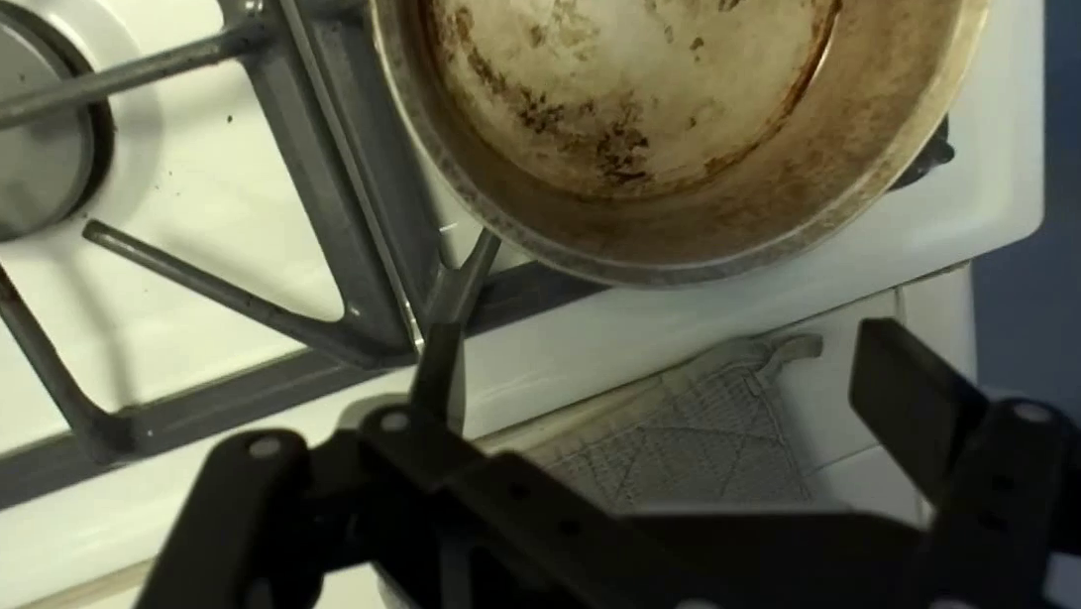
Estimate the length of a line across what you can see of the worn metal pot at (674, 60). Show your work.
Actual size ≈ 15.1 cm
Edges: (392, 89), (955, 89)
Size in the image = 955 - 392 = 563 px
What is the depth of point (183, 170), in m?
0.28
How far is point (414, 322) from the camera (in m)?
0.29
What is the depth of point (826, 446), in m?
0.34
